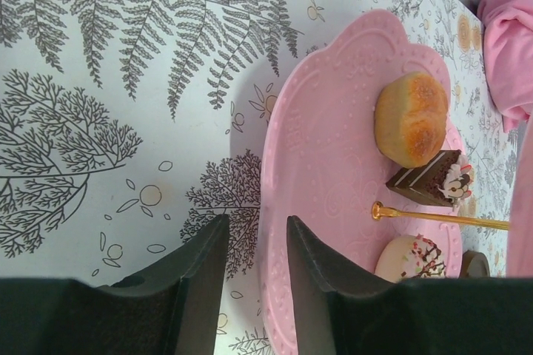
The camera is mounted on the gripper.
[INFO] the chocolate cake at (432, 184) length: 0.049m
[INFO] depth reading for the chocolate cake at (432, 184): 0.218m
